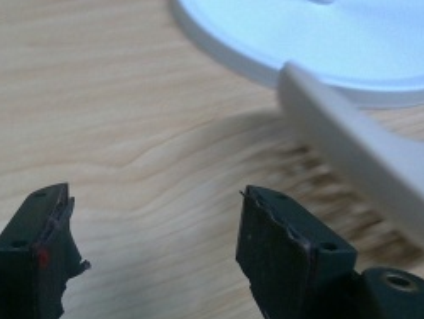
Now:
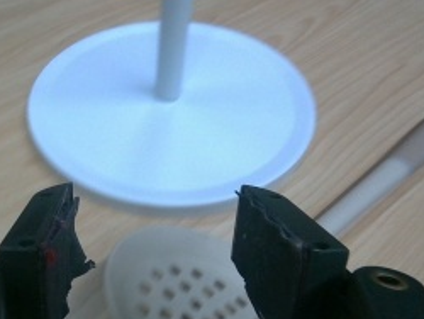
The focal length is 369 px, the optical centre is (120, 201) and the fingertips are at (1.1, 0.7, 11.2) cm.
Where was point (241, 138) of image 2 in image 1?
[396, 48]
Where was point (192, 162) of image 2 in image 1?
[341, 55]
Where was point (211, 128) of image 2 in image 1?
[364, 34]
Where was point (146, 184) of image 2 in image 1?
[293, 60]
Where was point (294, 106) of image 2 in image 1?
out of view
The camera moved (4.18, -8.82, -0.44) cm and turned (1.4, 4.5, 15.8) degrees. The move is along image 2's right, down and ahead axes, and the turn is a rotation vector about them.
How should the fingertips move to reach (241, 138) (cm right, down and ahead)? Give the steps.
Match in image 1: (396, 48)
Lens distortion: small
Corrected for the turn = (396, 48) rotated by (-1.4, -4.5, -15.8) degrees = (304, 4)
Disparity in y = 4 - 138 = -134 px
Pixels from centre = 4 - 201 = -197 px
Depth = (focal length × move down - pixels from centre × move ahead) / disparity = (369 × (-8.82) - (-197) × (-0.44)) / (-134) = (-3254.58 - 86.68) / (-134) = -3341.26 / (-134) = 24.9 cm
Right of the camera = (x - centre x) × depth / focal length = (241 - 120) × 24.9 / 369 = 8.2 cm
Down from the camera = (y - centre y) × depth / focal length = (138 - 201) × 24.9 / 369 = -4.3 cm
From the fingertips = (right, down, depth) - fingertips = (8.2, -4.3, 24.9) - (1.1, 0.7, 11.2) = (7.1, -5.0, 13.7) cm
Between the fingers? no
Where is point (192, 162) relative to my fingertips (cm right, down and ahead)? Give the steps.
Match in image 1: (341, 55)
Lens distortion: small
Corrected for the turn = (341, 55) rotated by (-1.4, -4.5, -15.8) degrees = (258, 23)
Disparity in y = 23 - 162 = -139 px
Pixels from centre = 23 - 201 = -178 px
Depth = (focal length × move down - pixels from centre × move ahead) / disparity = (369 × (-8.82) - (-178) × (-0.44)) / (-139) = (-3254.58 - 78.32) / (-139) = -3332.9 / (-139) = 24.0 cm
Right of the camera = (x - centre x) × depth / focal length = (192 - 120) × 24.0 / 369 = 4.7 cm
Down from the camera = (y - centre y) × depth / focal length = (162 - 201) × 24.0 / 369 = -2.5 cm
From the fingertips = (right, down, depth) - fingertips = (4.7, -2.5, 24.0) - (1.1, 0.7, 11.2) = (3.6, -3.2, 12.8) cm
Between the fingers? no
